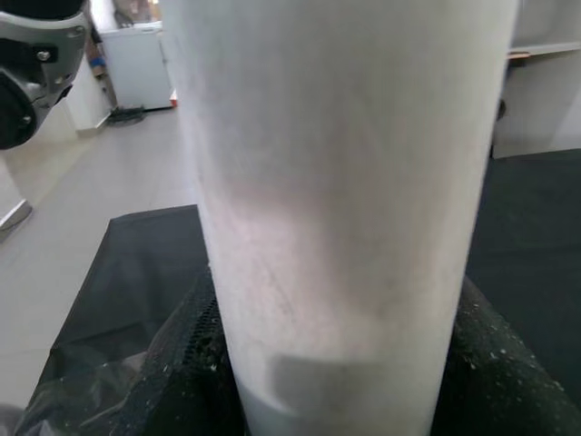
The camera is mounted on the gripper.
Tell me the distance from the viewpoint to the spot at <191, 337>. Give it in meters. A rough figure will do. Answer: Depth: 0.06 m.
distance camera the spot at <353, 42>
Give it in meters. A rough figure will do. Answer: It's roughly 0.04 m from the lens.
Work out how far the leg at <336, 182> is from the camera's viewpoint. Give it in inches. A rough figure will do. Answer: The depth is 2 in.
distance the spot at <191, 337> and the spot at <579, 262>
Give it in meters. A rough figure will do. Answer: Looks like 0.32 m.
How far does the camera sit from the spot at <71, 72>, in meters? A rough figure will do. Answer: The depth is 0.23 m.
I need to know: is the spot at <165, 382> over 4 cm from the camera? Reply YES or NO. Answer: YES.
